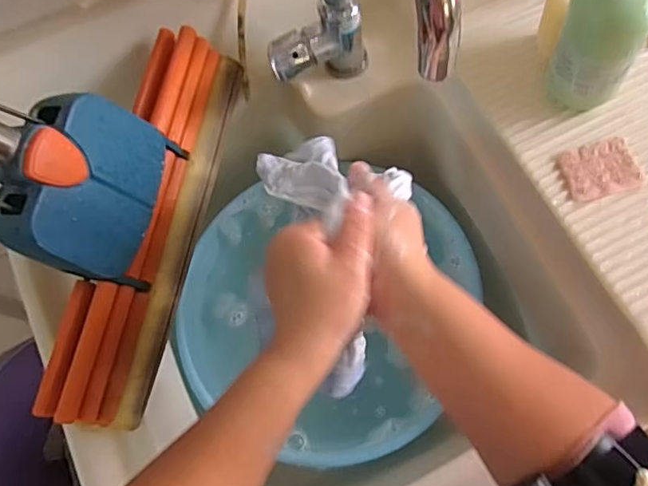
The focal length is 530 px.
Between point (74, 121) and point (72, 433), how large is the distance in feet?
0.91

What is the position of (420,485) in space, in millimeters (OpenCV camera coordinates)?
(86, 213, 454)

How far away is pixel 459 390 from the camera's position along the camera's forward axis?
1.064 feet

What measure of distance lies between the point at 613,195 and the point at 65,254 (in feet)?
1.52

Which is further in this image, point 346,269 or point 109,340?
point 109,340

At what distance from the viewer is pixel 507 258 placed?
577 mm

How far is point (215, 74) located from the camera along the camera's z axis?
56.6cm

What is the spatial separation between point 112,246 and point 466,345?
12.16 inches

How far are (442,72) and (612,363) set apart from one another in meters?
0.32

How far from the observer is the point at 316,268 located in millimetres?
329

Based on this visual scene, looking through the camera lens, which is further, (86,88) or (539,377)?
(86,88)

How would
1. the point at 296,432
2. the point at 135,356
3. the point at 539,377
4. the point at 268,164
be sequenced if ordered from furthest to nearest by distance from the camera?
the point at 296,432 > the point at 135,356 > the point at 268,164 > the point at 539,377

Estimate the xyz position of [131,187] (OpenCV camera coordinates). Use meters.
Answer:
(-0.162, -0.047, 0.479)

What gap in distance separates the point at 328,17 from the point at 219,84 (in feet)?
0.43

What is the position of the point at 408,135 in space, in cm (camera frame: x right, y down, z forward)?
(10.8, -13.2, 64.7)

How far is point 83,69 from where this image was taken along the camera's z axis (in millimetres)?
577

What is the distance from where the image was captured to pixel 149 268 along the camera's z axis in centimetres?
51.0

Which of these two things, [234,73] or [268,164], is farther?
[234,73]

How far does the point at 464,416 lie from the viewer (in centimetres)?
32.5

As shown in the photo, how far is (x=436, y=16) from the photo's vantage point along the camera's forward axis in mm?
268

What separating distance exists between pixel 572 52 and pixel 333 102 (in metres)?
0.26

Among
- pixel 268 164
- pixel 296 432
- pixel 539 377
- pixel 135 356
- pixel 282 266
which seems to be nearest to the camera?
pixel 539 377

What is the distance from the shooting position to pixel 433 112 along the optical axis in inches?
23.59
